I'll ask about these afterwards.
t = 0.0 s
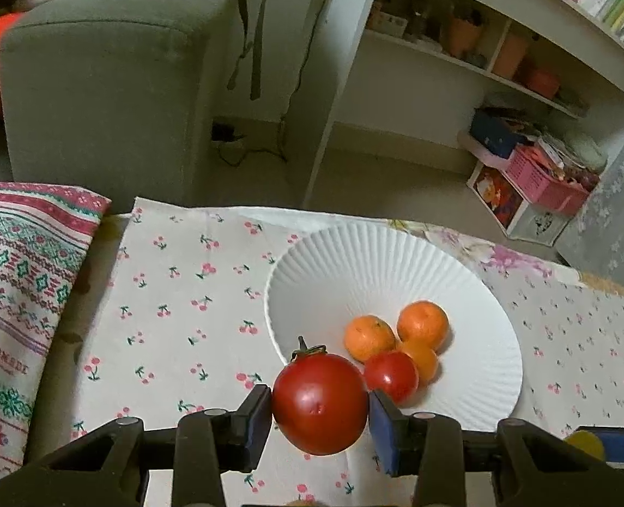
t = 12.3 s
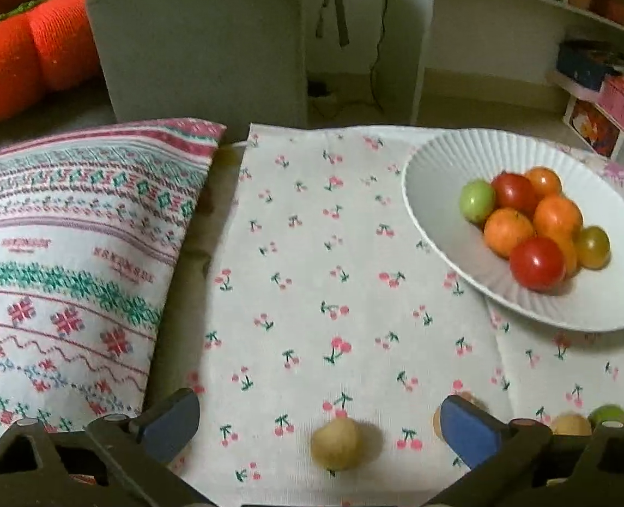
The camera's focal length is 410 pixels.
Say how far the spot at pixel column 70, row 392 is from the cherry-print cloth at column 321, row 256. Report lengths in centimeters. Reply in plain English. The 3D distance between the spot at pixel column 70, row 392 and the cherry-print cloth at column 321, row 256 comes to 18.3 centimeters.
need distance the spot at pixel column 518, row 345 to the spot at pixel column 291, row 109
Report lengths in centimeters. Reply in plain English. The 3D distance between the spot at pixel column 518, row 345 and the spot at pixel column 291, row 109 comes to 27.6 centimeters.
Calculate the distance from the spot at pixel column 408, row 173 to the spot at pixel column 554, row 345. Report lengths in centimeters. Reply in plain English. Taking depth into account, the spot at pixel column 408, row 173 and the spot at pixel column 554, row 345 are 15.6 centimeters apart.
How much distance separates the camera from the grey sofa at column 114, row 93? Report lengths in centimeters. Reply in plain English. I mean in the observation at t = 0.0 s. From the look of it, the grey sofa at column 114, row 93 is 28.4 centimeters from the camera.
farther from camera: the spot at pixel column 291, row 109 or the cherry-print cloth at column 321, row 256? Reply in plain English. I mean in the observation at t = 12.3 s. Between the spot at pixel column 291, row 109 and the cherry-print cloth at column 321, row 256, the one lying at greater depth is the spot at pixel column 291, row 109.
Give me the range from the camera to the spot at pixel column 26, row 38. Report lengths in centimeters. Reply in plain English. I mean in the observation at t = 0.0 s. Along the camera's viewing axis, the spot at pixel column 26, row 38 is 23.1 centimeters out.
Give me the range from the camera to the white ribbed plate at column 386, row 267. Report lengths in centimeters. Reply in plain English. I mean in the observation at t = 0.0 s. The white ribbed plate at column 386, row 267 is at a depth of 35.9 centimeters.
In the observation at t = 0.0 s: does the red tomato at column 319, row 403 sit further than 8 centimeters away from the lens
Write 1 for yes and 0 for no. 1
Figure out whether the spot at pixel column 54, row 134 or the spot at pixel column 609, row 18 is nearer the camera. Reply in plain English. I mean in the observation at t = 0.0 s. Comparing how far the spot at pixel column 609, row 18 and the spot at pixel column 54, row 134 are from the camera, the nearer is the spot at pixel column 54, row 134.
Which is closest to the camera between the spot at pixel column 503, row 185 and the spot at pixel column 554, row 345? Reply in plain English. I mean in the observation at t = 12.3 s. Between the spot at pixel column 503, row 185 and the spot at pixel column 554, row 345, the one more in the foreground is the spot at pixel column 554, row 345.
